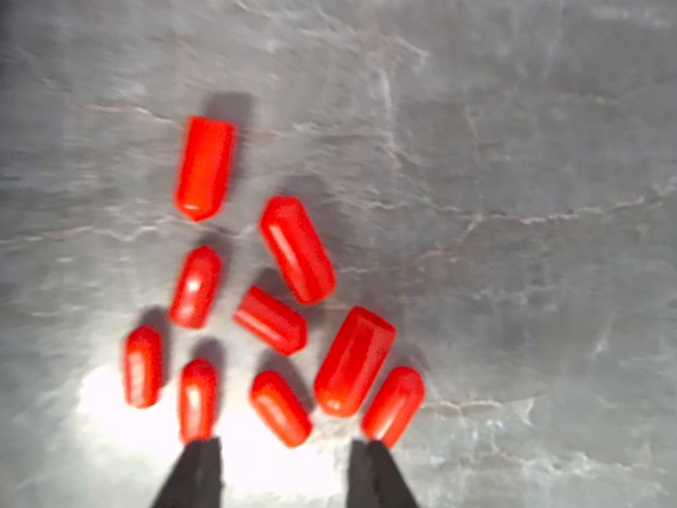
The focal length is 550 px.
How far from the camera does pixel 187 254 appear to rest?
13.1 centimetres

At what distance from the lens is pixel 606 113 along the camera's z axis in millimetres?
132

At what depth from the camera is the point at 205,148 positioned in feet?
0.40

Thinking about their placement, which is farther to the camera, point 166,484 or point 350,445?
point 350,445

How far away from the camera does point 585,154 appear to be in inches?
5.29

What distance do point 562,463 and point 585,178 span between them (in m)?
0.07

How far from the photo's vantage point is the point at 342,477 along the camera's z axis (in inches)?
5.90

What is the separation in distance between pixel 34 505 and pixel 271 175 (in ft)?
0.34

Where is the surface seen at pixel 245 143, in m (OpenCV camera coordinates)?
(-0.023, -0.026, 0.131)

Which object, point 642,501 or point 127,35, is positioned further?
point 642,501

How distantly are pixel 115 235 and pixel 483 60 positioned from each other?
9.8 centimetres

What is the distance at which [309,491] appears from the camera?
0.15m

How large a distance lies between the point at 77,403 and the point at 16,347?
2.1 cm

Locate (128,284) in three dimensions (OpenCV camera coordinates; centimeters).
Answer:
(-5.4, 0.7, 13.8)

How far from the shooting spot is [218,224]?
5.32 inches

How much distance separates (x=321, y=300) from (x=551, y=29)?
78 mm

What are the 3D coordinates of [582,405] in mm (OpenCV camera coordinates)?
(57, 32, 147)

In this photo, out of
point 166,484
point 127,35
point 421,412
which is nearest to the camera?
point 166,484

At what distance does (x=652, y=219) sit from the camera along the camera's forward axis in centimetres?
13.8

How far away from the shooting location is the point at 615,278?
0.462 ft

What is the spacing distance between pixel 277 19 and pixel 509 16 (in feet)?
0.18

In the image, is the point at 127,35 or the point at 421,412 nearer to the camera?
the point at 127,35

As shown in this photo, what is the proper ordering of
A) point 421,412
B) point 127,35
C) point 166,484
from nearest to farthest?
point 166,484
point 127,35
point 421,412
